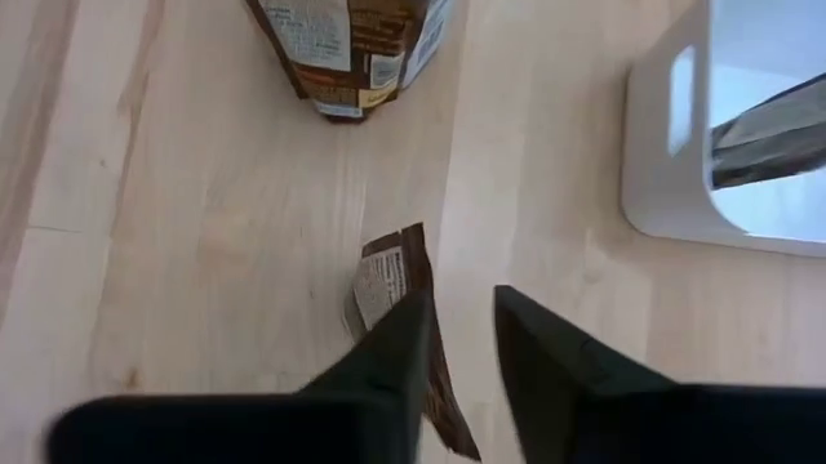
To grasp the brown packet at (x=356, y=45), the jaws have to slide left.
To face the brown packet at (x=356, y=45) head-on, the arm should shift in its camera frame up.
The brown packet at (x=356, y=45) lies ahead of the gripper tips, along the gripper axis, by one hundred twelve millimetres.
